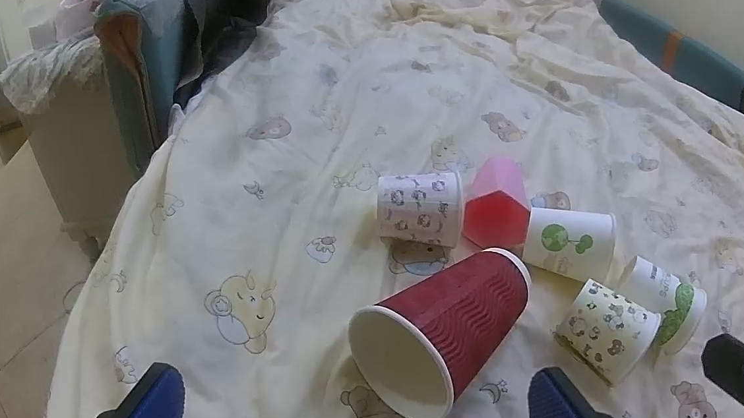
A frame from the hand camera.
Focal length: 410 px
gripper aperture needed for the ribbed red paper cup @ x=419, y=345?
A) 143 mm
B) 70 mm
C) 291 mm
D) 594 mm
B)
